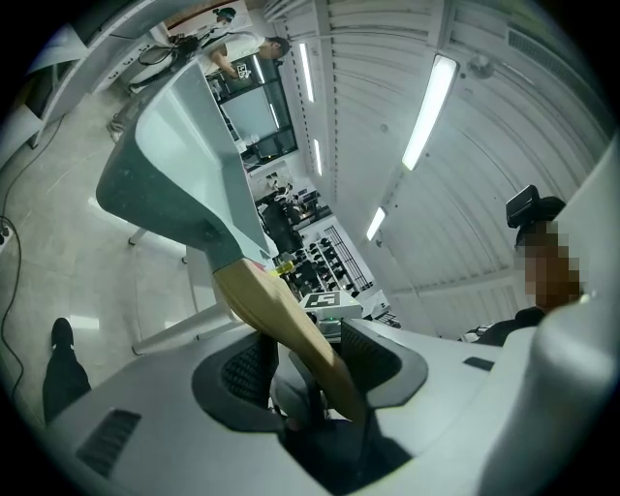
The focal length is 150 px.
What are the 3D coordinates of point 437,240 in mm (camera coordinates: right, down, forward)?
(2027, -159, 1899)

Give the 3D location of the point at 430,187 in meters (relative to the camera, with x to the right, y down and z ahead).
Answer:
(1.767, -0.926, 1.691)

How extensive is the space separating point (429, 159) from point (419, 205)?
2.602ft

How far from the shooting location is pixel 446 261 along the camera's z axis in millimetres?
1793

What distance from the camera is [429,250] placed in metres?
2.148

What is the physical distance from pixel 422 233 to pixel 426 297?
4.456 ft

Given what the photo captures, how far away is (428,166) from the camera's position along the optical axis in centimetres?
156.4

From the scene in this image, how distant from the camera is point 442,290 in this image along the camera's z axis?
6.515 feet

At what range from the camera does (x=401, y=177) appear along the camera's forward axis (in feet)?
7.388

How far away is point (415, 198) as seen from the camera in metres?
2.123

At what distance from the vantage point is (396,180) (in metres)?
2.422

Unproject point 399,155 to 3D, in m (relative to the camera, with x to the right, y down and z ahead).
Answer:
(1.556, -1.648, 2.045)

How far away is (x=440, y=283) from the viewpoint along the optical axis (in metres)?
2.015

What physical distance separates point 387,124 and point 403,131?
0.448m

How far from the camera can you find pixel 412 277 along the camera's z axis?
2.905 m
